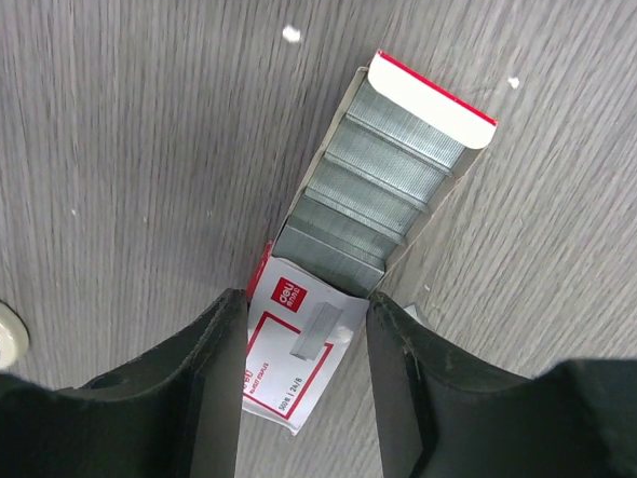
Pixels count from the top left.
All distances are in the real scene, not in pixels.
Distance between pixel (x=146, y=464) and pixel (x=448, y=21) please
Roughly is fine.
12 centimetres.

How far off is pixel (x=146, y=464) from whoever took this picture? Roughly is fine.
6 centimetres.

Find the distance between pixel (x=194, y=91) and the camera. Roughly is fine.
12 centimetres.

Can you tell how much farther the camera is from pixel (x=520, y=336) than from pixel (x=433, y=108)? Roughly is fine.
5 centimetres.

